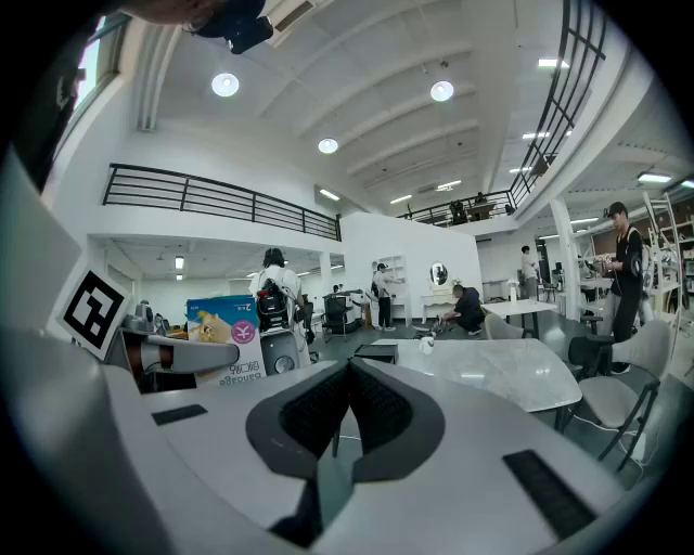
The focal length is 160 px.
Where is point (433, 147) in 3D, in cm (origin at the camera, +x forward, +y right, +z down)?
(517.4, 338.5, -531.4)

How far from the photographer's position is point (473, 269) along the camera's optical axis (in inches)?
138.86

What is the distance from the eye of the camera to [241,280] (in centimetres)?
715.1

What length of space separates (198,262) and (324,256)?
171.31 inches

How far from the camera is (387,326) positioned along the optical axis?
13.469 ft

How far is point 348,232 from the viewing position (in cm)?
553.4

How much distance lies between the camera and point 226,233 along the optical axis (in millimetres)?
2697

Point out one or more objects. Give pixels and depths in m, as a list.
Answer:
- black box [375, 352]: 0.913 m

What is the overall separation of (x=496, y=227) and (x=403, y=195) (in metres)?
5.598

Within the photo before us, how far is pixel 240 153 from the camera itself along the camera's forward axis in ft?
10.187

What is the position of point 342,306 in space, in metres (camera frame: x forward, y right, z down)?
(3.831, -0.191, 0.673)

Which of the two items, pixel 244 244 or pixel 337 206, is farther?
pixel 337 206

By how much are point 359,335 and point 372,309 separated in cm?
96.7

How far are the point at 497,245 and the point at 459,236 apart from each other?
265.2cm

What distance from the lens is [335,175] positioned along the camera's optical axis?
6169mm

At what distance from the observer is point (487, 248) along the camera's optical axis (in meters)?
4.891

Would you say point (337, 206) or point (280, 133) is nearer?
point (280, 133)

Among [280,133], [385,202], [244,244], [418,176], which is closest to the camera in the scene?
[244,244]
